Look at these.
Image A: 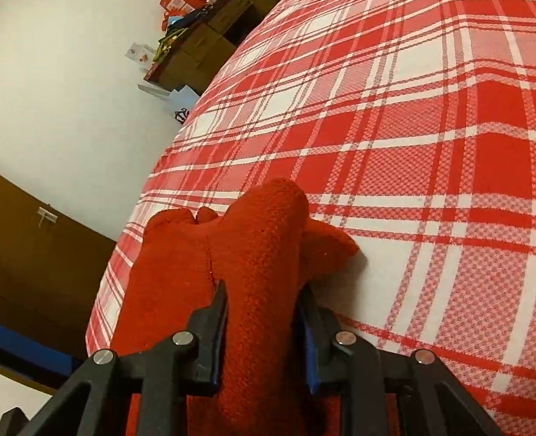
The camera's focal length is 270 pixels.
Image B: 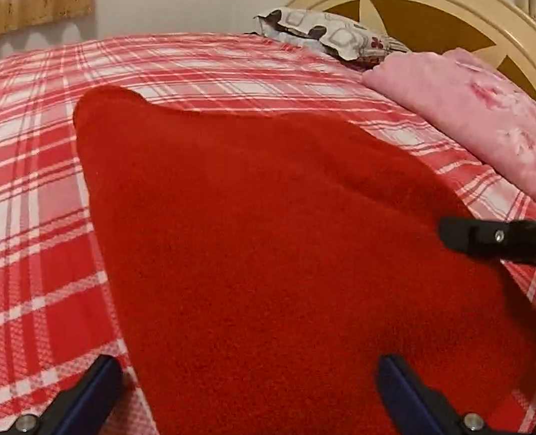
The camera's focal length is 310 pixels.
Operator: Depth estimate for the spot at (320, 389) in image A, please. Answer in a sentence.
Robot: From where the picture was taken, the spot at (320, 389) in image A is about 6.3 cm away.
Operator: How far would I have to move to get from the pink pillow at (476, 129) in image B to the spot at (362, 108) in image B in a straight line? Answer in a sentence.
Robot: The distance separating the pink pillow at (476, 129) in image B and the spot at (362, 108) in image B is roughly 25.5 cm.
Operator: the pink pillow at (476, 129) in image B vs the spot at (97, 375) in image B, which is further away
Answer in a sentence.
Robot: Between the pink pillow at (476, 129) in image B and the spot at (97, 375) in image B, the object deeper in the scene is the pink pillow at (476, 129) in image B.
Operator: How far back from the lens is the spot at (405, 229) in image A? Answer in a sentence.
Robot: The distance from the camera to the spot at (405, 229) in image A is 11.2 cm.
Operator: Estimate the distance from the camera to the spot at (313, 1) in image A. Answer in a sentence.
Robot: Measured from the camera, the spot at (313, 1) in image A is 38.3 cm away.
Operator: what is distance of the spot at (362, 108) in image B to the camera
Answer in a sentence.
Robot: The depth of the spot at (362, 108) in image B is 46.4 cm.
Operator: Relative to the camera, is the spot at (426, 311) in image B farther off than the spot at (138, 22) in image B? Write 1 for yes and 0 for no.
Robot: 0
